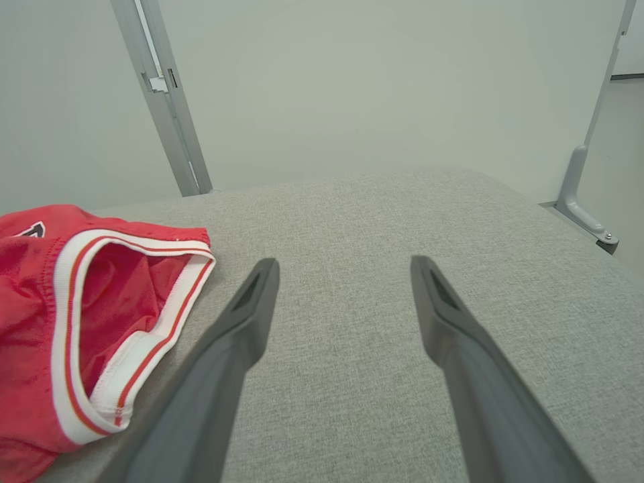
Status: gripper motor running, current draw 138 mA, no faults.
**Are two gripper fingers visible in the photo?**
Yes, two gripper fingers are visible.

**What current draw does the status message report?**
138 mA

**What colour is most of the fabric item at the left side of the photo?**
Red

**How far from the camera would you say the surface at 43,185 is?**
about 28.3 inches

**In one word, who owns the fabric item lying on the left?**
Unknown; the photo can't show who owns it.

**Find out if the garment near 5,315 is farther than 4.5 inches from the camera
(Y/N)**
Y

